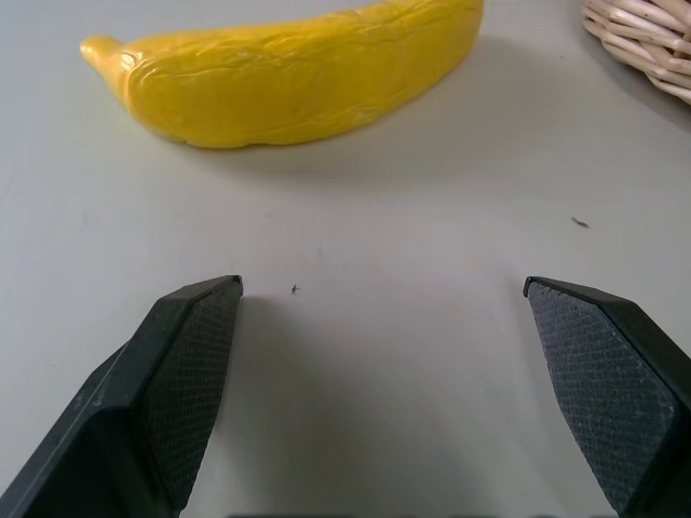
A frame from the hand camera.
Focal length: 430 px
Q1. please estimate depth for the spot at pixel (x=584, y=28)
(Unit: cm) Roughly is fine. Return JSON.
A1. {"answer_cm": 21}

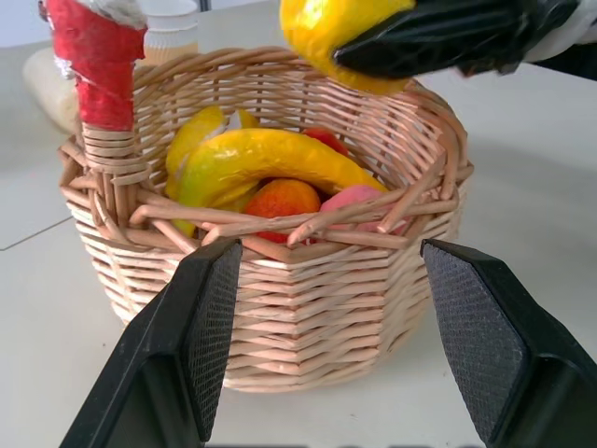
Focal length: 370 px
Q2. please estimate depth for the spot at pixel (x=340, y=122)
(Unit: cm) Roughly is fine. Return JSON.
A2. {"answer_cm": 28}

